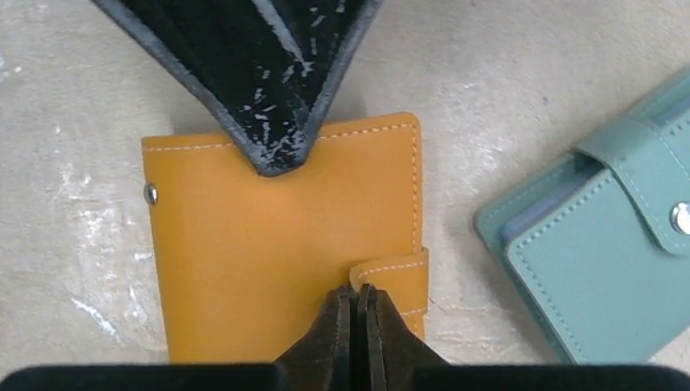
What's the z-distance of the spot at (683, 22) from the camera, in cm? The spot at (683, 22) is at a depth of 18.7 cm.
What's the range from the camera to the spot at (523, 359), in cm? The distance between the lens and the spot at (523, 359) is 19.9 cm.
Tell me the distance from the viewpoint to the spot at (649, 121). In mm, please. The distance from the camera to the spot at (649, 121) is 166 mm.
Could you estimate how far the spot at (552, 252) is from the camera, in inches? The spot at (552, 252) sits 6.4 in from the camera.
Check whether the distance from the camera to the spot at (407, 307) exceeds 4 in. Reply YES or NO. YES.
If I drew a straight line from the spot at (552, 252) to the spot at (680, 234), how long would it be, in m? The 3D distance between the spot at (552, 252) and the spot at (680, 234) comes to 0.041 m.
